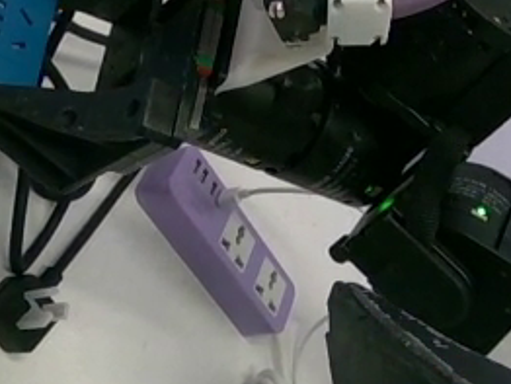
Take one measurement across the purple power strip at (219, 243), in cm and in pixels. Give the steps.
Actual size ≈ 5.5 cm
Endpoints: (189, 267), (248, 222)
Apparent size = √((248 - 189)² + (267 - 222)²) = 74 px
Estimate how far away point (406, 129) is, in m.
0.31
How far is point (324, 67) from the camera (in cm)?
30.6
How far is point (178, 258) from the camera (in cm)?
54.1
